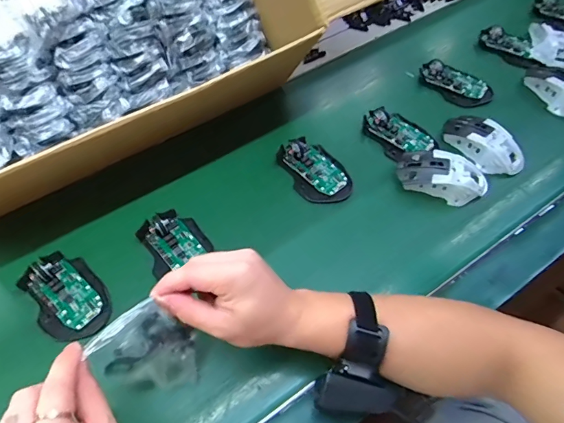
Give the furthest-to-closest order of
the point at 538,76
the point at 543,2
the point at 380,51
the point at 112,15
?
the point at 380,51 → the point at 543,2 → the point at 538,76 → the point at 112,15

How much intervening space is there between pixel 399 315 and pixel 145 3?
1.675 feet

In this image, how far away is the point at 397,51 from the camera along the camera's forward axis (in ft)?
3.806

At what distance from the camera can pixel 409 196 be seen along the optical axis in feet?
1.924

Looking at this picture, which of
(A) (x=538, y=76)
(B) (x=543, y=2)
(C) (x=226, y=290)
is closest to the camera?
(C) (x=226, y=290)

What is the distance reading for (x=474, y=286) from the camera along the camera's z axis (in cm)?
49.0

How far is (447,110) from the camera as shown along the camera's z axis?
651 mm

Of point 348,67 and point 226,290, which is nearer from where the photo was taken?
point 226,290

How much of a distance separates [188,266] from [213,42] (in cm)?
38.4

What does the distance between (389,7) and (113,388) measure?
0.768m

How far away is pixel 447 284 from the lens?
1.607ft

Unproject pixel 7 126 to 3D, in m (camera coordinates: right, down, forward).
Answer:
(-0.339, -0.106, 0.516)

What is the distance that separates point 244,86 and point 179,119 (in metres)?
0.106

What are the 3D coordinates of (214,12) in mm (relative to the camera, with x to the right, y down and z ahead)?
(-97, -286, 599)

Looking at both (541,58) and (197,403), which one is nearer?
(197,403)

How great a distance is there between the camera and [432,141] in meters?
0.587

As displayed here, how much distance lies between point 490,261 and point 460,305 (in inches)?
5.31

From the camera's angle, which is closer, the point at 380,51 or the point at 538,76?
the point at 538,76

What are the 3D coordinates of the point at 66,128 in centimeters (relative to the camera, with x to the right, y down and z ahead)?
(-28.1, -10.8, 54.5)

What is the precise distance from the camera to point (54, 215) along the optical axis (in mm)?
646

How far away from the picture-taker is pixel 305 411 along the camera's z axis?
405 millimetres

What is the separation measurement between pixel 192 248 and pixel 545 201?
18.20 inches

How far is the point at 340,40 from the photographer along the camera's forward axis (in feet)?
2.505
